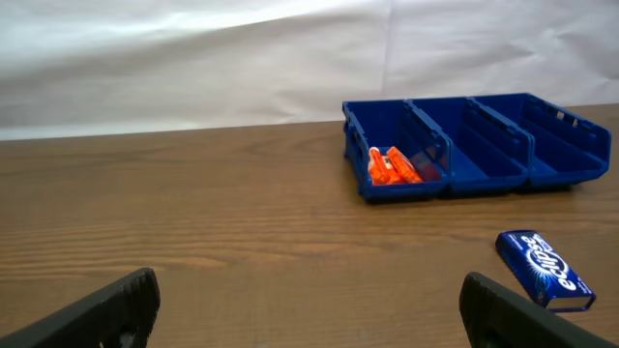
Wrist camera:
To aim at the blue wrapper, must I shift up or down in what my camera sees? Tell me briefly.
The gripper should go down.
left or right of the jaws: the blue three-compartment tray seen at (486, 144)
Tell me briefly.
Right.
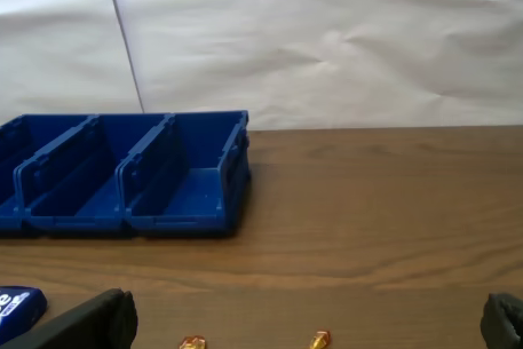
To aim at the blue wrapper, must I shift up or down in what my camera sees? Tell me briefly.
The gripper should go down.
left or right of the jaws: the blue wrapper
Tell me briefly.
Left.
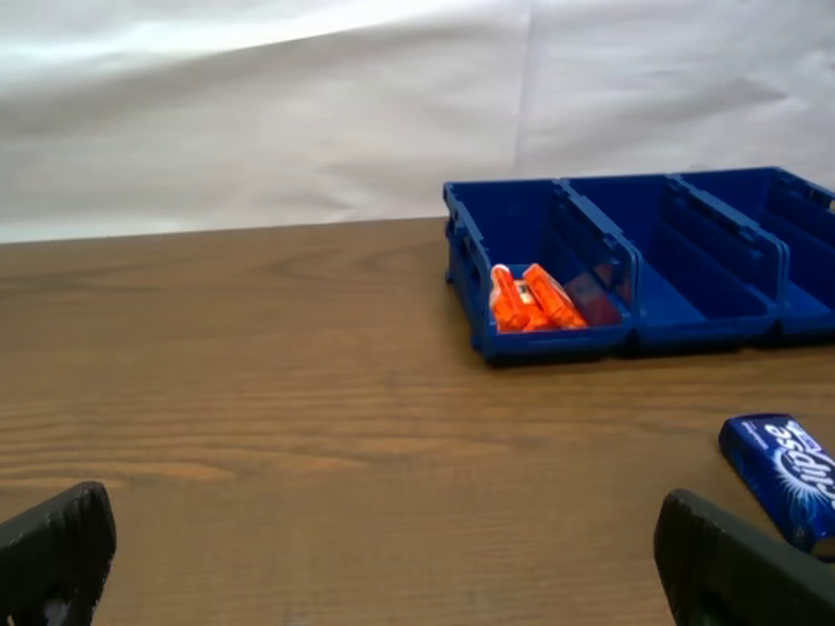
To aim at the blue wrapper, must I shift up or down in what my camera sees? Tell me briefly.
The gripper should go down.
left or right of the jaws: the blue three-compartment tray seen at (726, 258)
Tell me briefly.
Right.
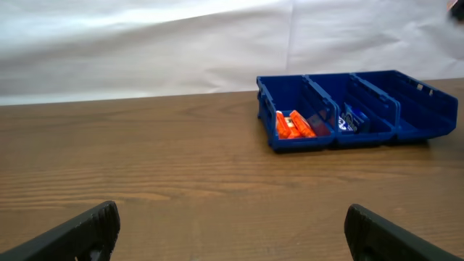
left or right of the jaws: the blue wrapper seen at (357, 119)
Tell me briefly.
Right.
